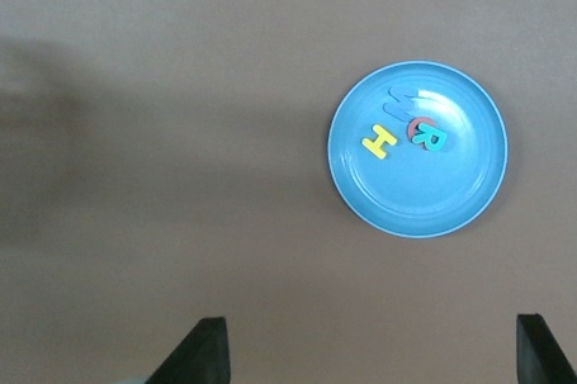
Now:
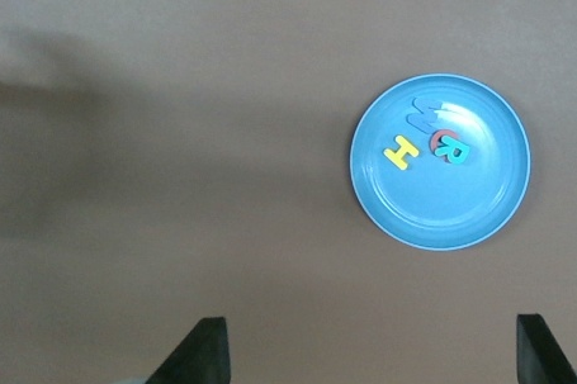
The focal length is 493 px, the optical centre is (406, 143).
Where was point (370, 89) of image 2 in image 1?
[346, 79]
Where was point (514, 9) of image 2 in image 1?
out of view
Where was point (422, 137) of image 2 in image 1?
[400, 125]
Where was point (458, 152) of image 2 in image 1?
[435, 139]
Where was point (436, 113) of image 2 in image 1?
[413, 101]
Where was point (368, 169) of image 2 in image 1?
[347, 159]
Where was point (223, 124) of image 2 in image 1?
[201, 120]
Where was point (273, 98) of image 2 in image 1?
[249, 91]
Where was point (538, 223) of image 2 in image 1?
[518, 208]
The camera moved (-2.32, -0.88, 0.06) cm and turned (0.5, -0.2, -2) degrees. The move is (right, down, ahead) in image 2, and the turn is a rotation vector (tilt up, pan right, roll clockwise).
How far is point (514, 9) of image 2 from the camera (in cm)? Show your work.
In image 1: out of view, so can't triangulate
Estimated depth ≈ 53.8 cm
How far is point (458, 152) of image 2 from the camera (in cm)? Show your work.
In image 1: (435, 139)
Lens distortion: small
Without the rotation = (435, 139) rotated by (-0.5, 0.2, 2) degrees = (437, 144)
Shift in x = 437 - 458 = -21 px
Pixels from centre = 437 - 406 = 31 px
Depth = (focal length * move right - pixels from centre * move ahead) / shift = (493 * (-2.32) - 31 * 0.06) / (-21) = (-1143.76 - 1.86) / (-21) = -1145.62 / (-21) = 54.6 cm
